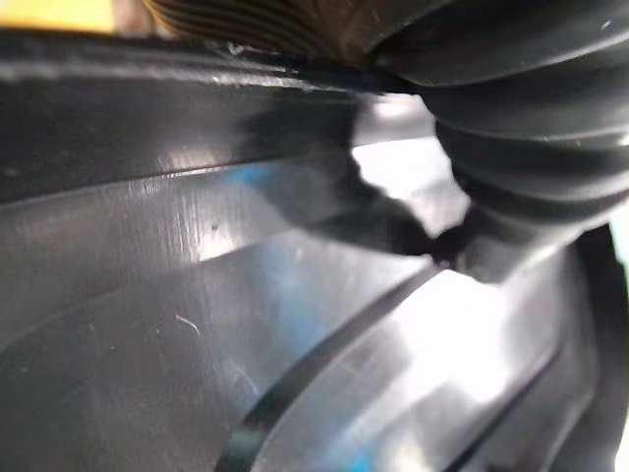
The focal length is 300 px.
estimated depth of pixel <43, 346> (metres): 0.063
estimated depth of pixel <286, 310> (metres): 0.090
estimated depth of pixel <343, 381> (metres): 0.103
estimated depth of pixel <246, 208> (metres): 0.080
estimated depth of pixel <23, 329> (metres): 0.060
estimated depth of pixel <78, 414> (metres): 0.067
